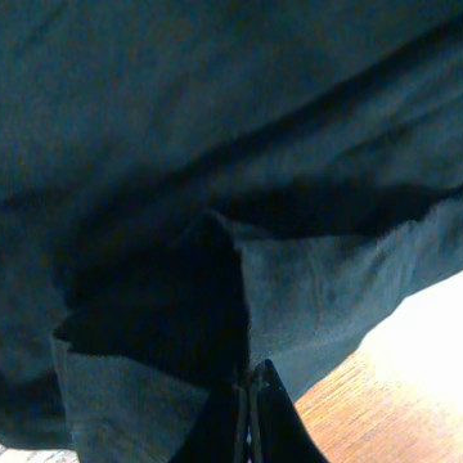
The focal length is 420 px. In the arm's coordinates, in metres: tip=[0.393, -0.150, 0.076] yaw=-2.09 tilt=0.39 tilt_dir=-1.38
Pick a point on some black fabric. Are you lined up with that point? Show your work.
Black fabric: pixel (165, 184)
Where the gripper would land: (194, 282)
Gap right in the picture ≈ -0.009 m
Gap up in the picture ≈ 0.038 m
Picture right, in the arm's axes = (cos(yaw), sin(yaw)) = (cos(-2.09), sin(-2.09)) = (-0.496, -0.868)
Picture up, in the arm's axes = (-sin(yaw), cos(yaw)) = (0.868, -0.496)
Move = gap right × picture right + gap up × picture up = -0.009 × (-0.496, -0.868) + 0.038 × (0.868, -0.496) = (0.037, -0.011) m
New position = tip + move = (0.393, -0.150) + (0.037, -0.011) = (0.430, -0.161) m
Length of the move = √(0.037² + (-0.011)²) = 0.039 m
Lined up (within 0.02 m)? 0.039 ≥ 0.02, so no
